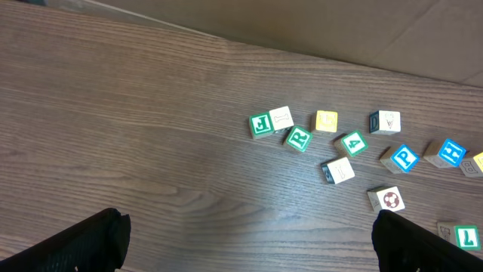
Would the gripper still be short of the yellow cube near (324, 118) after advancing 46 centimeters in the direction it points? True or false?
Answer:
False
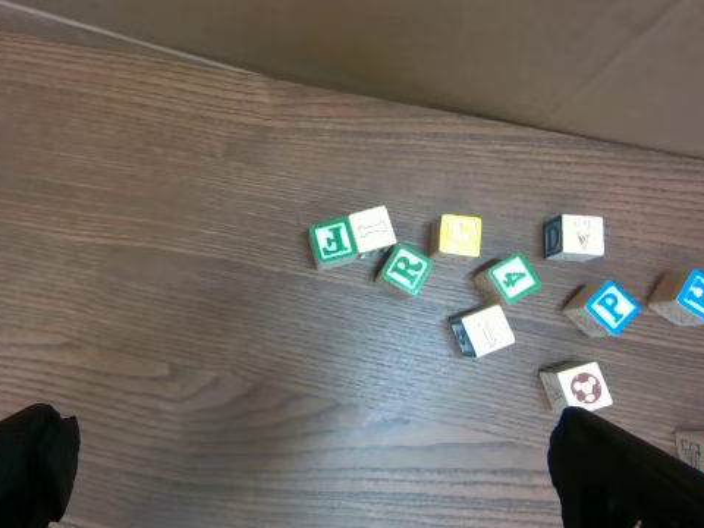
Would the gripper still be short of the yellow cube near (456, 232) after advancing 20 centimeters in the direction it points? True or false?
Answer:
True
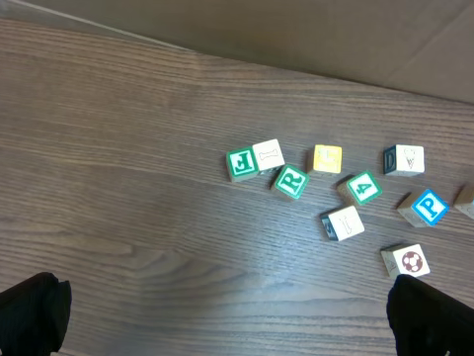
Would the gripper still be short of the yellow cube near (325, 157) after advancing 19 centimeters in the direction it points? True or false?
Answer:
True
